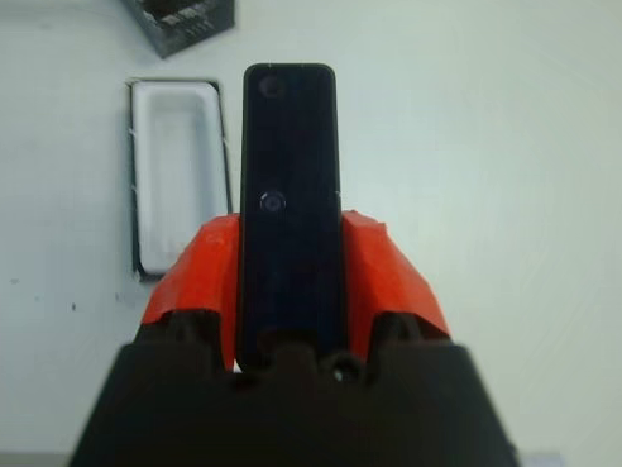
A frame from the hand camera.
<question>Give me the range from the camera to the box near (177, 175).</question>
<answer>206 millimetres</answer>
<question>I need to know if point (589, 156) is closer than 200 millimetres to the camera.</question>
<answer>No</answer>
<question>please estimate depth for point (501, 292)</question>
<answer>237 millimetres</answer>
